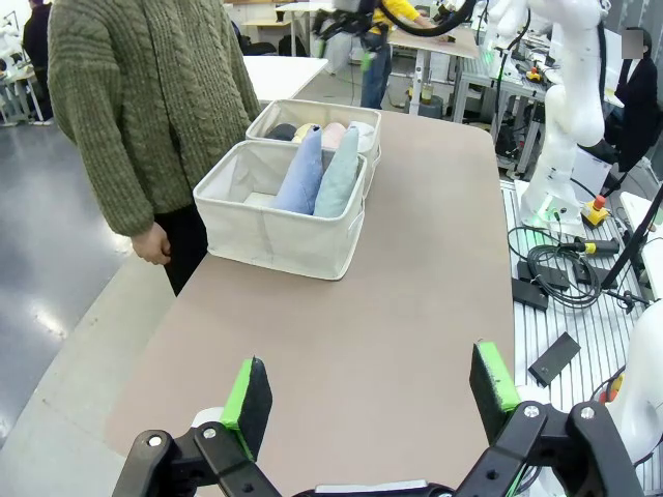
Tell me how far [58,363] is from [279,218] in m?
1.59

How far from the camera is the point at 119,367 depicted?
1445 mm

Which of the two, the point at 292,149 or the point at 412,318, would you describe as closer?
the point at 412,318

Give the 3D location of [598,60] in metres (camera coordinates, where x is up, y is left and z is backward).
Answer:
(0.446, -0.624, -0.627)

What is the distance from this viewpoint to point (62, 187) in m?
2.46

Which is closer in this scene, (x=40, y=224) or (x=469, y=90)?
(x=40, y=224)

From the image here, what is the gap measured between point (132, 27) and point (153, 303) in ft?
4.74

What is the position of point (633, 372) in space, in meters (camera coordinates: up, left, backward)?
(-0.161, -0.409, -0.367)

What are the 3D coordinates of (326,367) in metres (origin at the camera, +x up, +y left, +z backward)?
(-0.175, 0.005, -0.555)

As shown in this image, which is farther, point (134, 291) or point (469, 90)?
point (469, 90)

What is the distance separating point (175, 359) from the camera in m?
0.55

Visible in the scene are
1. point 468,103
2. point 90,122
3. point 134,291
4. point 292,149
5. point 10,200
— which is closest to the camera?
point 90,122

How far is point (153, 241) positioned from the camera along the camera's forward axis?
2.230ft

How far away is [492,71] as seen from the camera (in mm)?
2377

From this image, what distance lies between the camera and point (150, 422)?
1.551 ft

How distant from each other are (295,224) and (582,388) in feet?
2.28

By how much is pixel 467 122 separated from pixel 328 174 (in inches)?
112.21

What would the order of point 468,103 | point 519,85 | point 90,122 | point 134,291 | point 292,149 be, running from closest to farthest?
point 90,122
point 292,149
point 134,291
point 519,85
point 468,103

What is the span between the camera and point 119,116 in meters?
0.61

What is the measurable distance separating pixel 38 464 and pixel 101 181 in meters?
1.40

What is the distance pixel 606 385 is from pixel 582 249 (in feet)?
1.38

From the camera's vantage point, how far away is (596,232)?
3.271ft

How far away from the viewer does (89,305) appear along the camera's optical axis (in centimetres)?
167.9
